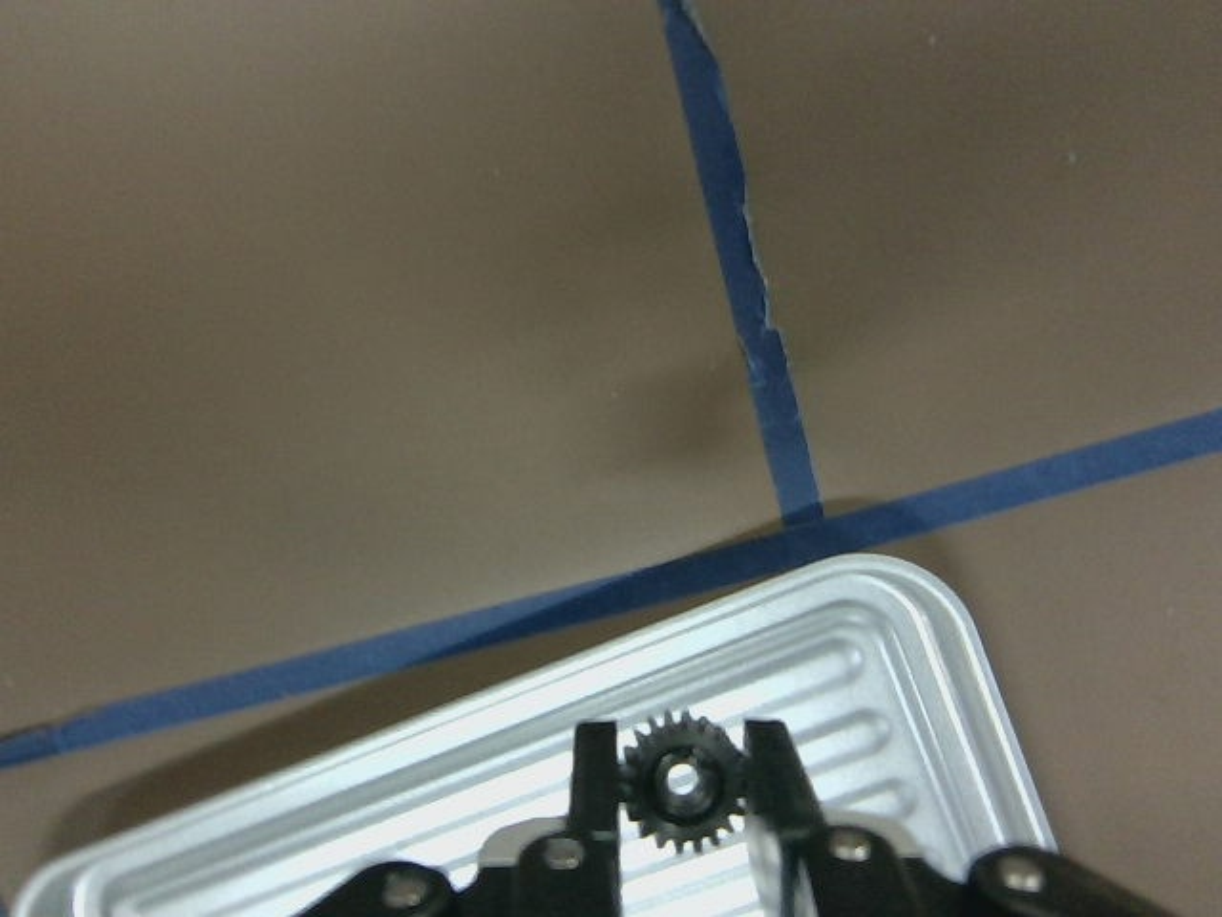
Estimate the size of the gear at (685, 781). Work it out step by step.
Real size ≈ 1.9 cm
Opposite edges: (623, 781), (743, 781)
Apparent size = 743 − 623 = 120 px
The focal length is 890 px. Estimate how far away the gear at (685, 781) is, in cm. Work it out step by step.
Depth = focal length × real size / apparent size = 890 × 1.9 / 120 = 14.1 cm
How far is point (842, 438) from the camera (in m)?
0.210
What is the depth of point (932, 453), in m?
0.210
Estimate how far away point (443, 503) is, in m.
0.216
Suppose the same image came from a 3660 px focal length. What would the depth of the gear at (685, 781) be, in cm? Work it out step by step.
Depth = focal length × real size / apparent size = 3660 × 1.9 / 120 = 58.0 cm
